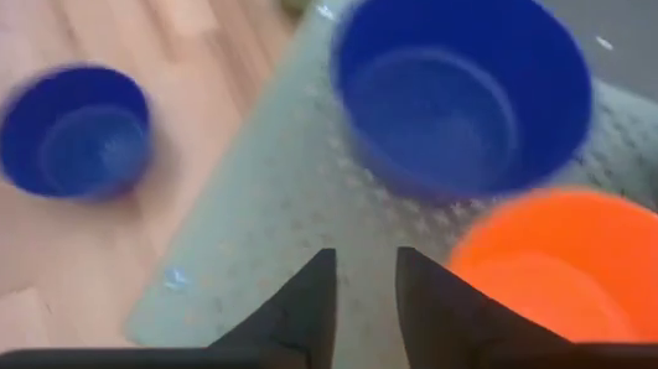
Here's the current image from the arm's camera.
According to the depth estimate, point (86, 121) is 36.5 cm from the camera.
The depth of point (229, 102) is 39.1 cm.
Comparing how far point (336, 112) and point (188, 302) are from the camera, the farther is point (336, 112).
